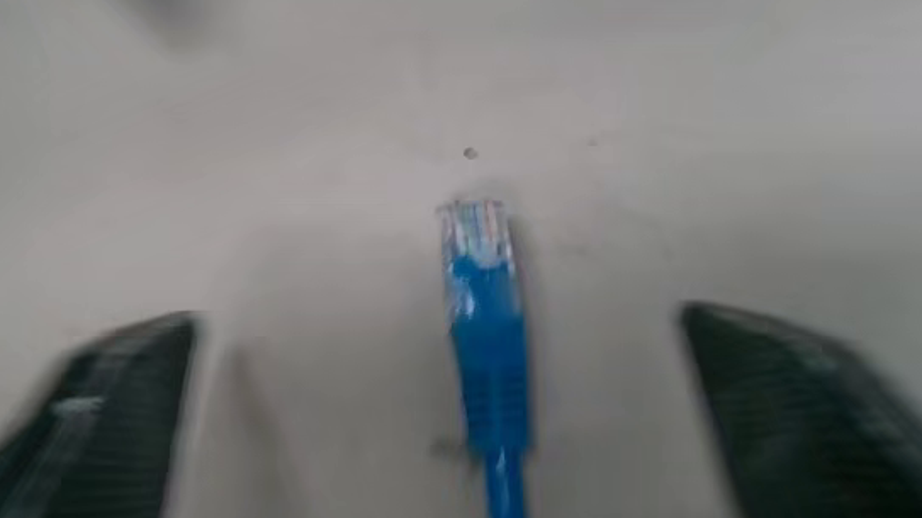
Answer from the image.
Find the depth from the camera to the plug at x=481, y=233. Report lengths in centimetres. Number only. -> 11.4
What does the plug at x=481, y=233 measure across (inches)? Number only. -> 0.4
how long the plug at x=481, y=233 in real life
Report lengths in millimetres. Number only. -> 42
